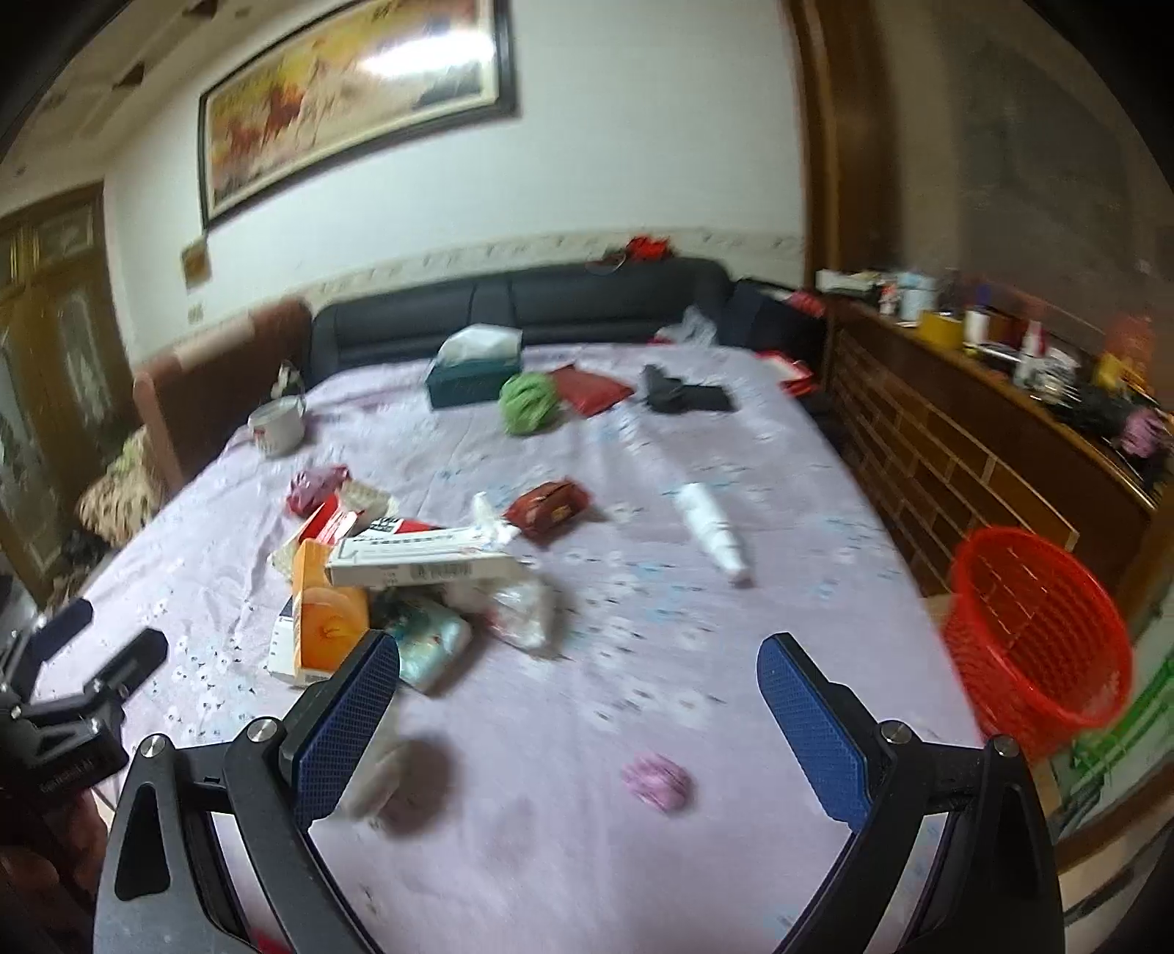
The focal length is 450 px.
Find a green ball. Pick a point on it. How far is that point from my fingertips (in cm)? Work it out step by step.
Where the fingertips would meet: pixel (582, 631), depth ≈ 12.9 cm
Green ball: pixel (529, 401), depth ≈ 51.3 cm
Ahead = object depth − fingertip depth = 51.3 − 12.9 = 38.4 cm
Right of the fingertips ≈ -5.9 cm
Down from the fingertips ≈ -16.0 cm
Distance = √(ahead² + right² + down²) = √(38.4² + (-5.9)² + (-16.0)²) = 42.0 cm
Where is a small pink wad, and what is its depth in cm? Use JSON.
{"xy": [657, 782], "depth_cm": 18.0}
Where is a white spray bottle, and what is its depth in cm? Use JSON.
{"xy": [712, 525], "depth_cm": 32.5}
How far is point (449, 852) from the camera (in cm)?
16.3
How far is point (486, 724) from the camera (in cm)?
22.9
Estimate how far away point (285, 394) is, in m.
1.59
